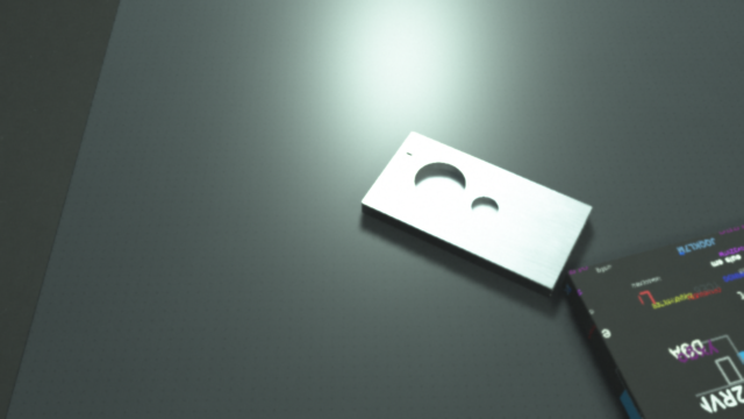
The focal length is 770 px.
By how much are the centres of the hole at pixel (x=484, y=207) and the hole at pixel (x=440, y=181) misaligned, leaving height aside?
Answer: 5 cm
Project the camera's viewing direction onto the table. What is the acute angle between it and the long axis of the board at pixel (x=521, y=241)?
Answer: 61 degrees
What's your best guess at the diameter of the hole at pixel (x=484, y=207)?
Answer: 3 cm
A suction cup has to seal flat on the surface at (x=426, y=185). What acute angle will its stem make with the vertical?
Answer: 0 degrees
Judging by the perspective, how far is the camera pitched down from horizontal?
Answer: 53 degrees
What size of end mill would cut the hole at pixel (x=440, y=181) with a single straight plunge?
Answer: 5 cm
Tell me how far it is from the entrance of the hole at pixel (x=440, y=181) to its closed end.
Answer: 1 cm
